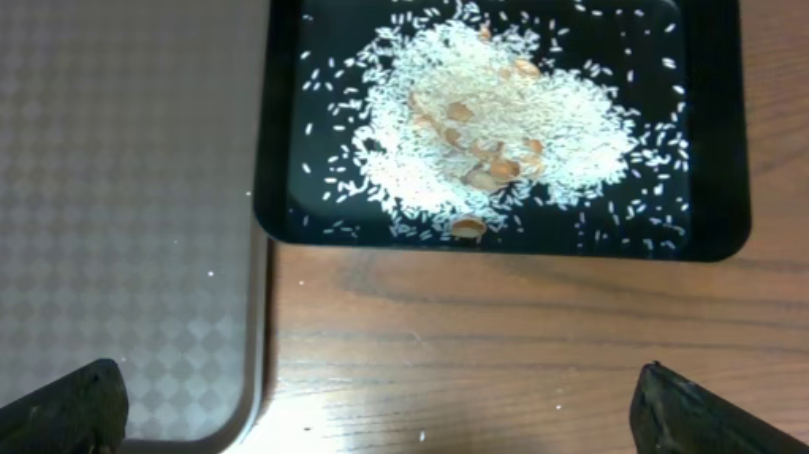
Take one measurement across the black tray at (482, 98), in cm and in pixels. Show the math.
Actual size ~ 27.6 cm
Edges: (265, 94), (743, 103)
Size in pixels = sqrt((743 - 265)**2 + (103 - 94)**2) = 478 px
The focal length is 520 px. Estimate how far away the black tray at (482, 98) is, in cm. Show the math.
Depth = focal length * actual size / size in pixels = 520 * 27.6 / 478 = 30.0 cm
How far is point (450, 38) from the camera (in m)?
0.333
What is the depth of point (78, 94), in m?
0.343
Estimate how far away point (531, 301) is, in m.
0.312
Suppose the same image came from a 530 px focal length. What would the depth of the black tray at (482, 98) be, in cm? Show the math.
Depth = focal length * actual size / size in pixels = 530 * 27.6 / 478 = 30.6 cm
